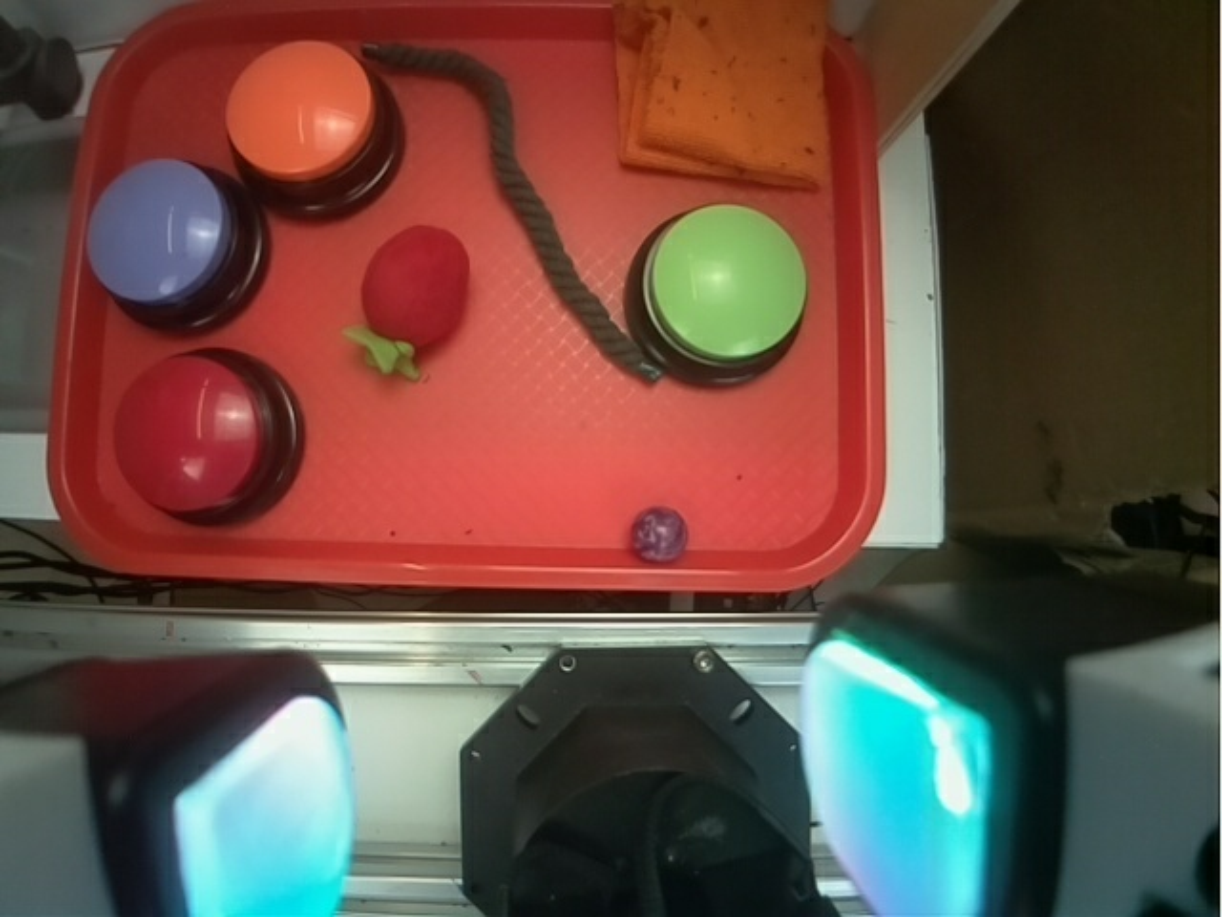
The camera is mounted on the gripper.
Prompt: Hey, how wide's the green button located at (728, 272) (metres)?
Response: 0.071 m or so.

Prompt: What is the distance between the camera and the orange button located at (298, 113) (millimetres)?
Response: Depth: 278 mm.

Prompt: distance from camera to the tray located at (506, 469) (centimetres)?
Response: The camera is 29.9 cm from the tray located at (506, 469).

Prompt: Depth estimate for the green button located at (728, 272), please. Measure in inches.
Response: Roughly 10.9 in.

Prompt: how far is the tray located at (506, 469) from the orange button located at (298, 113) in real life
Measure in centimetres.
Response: Around 19.0 cm.

